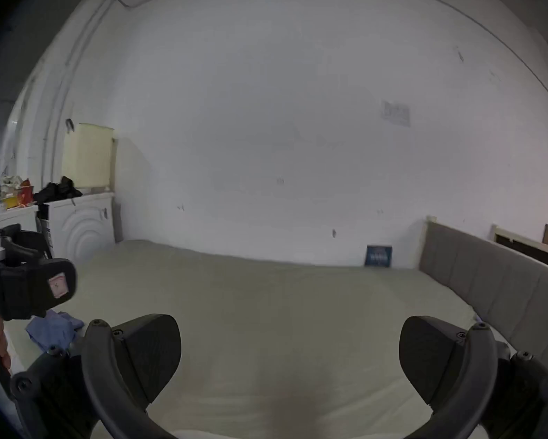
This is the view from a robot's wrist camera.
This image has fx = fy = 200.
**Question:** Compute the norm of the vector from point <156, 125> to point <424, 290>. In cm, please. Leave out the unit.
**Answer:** 189

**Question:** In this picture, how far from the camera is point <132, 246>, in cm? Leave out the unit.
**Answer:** 112

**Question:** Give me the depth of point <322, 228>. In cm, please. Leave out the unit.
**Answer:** 112

